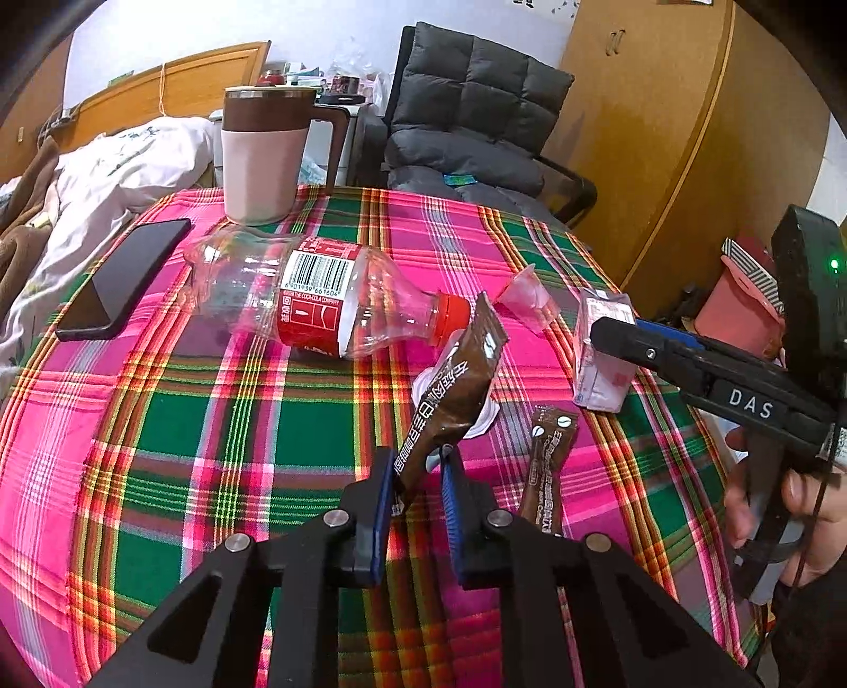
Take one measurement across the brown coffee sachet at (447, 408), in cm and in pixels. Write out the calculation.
Physical size ≈ 1.8 cm
Edges: (423, 394), (474, 423)
Size in the image = √((474 − 423)² + (423 − 394)²) = 59 px
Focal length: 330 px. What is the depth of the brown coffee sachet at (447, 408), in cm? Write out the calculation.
Depth = focal length × physical size ÷ size in the image = 330 × 1.8 ÷ 59 = 10.1 cm
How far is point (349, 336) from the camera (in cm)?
14.9
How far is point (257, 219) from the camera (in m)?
0.25
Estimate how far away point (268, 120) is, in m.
0.18
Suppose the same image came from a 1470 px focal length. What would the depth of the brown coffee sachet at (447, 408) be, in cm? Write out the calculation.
Depth = focal length × physical size ÷ size in the image = 1470 × 1.8 ÷ 59 = 44.8 cm
